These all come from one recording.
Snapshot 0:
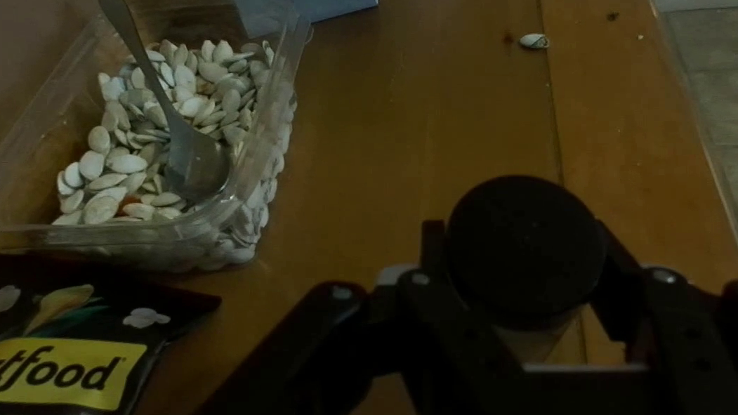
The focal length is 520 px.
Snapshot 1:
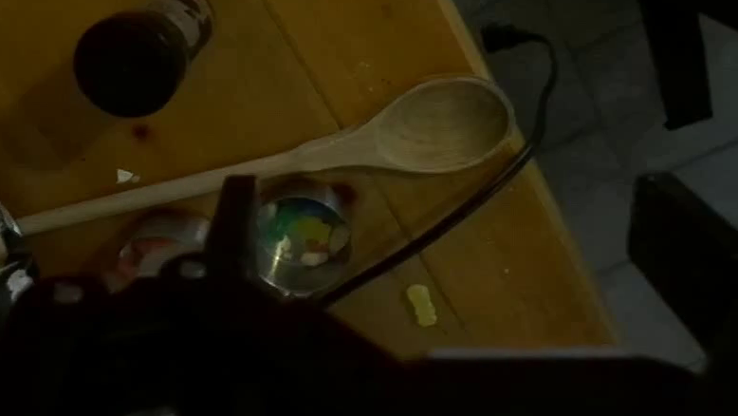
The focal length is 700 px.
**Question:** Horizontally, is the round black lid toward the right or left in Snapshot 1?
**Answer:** Left

